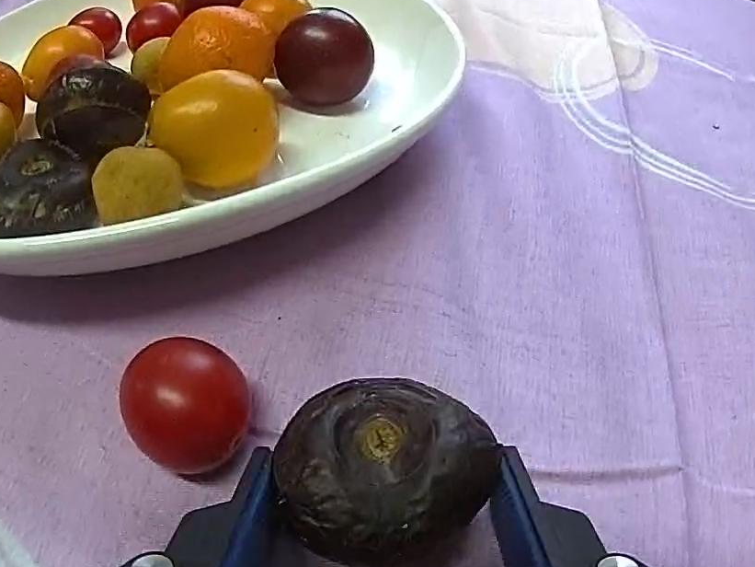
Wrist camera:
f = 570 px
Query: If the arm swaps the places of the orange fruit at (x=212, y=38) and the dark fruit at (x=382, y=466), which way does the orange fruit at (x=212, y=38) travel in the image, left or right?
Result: right
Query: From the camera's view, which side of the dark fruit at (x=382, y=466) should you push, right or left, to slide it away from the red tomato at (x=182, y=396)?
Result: left
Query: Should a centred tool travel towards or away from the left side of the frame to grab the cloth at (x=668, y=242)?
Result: away from
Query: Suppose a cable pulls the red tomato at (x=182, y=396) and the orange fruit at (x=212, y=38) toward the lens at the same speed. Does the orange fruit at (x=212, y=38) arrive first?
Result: no
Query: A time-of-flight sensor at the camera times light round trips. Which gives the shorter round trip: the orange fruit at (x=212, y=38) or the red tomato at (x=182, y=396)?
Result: the red tomato
